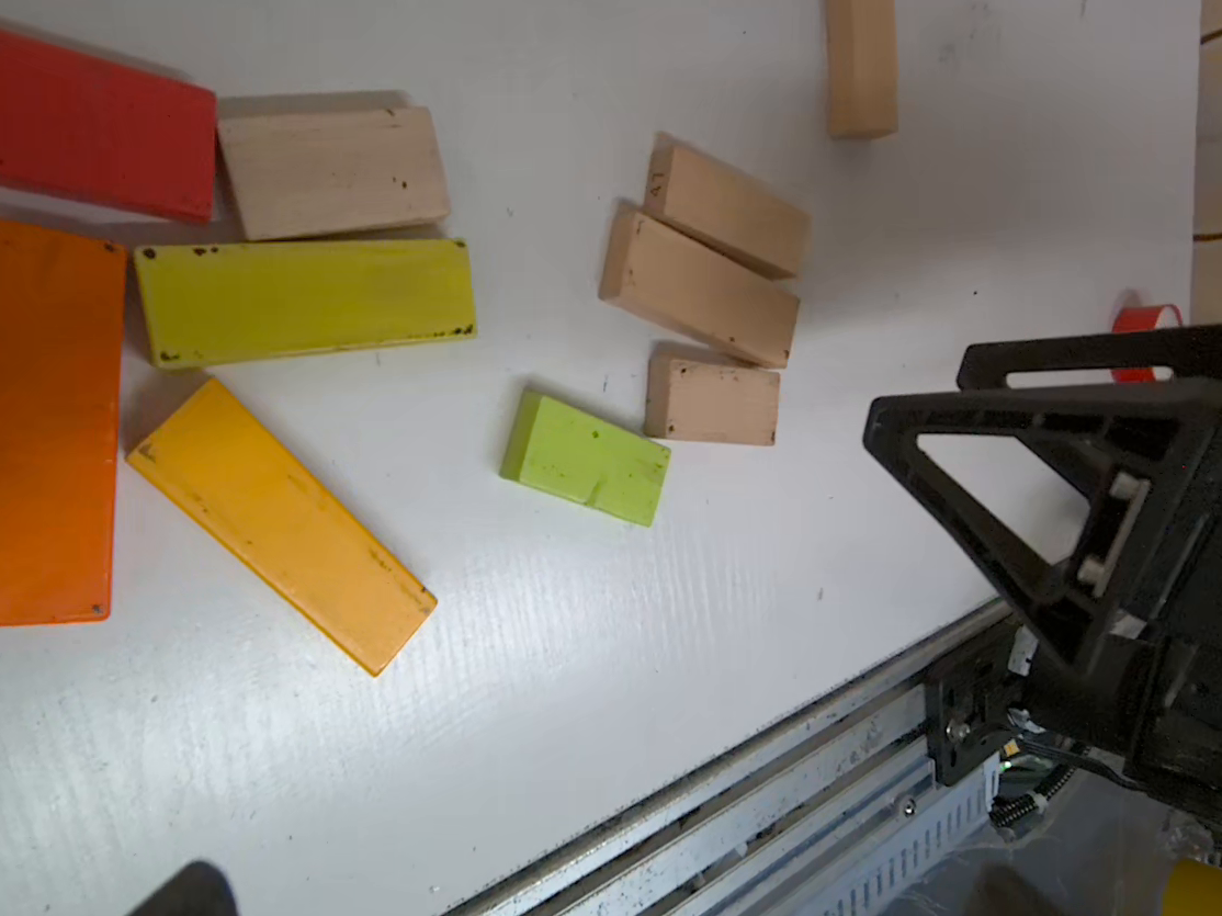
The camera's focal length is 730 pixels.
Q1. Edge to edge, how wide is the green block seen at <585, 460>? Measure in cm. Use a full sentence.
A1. The estimated width of the green block seen at <585, 460> is 2.8 cm.

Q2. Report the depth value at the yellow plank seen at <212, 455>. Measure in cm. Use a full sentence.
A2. The yellow plank seen at <212, 455> sits 19.4 cm from the camera.

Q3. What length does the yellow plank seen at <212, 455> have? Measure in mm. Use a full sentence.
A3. The longest measurement of the yellow plank seen at <212, 455> is around 87 mm.

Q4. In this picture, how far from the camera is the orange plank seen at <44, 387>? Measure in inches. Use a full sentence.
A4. The orange plank seen at <44, 387> appears at a camera distance of 6.8 in.

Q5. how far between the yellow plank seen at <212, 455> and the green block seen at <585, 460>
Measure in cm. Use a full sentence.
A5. The straight-line distance between the yellow plank seen at <212, 455> and the green block seen at <585, 460> is 11.6 cm.

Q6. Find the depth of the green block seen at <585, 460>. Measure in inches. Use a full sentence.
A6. The depth of the green block seen at <585, 460> is 10.1 in.

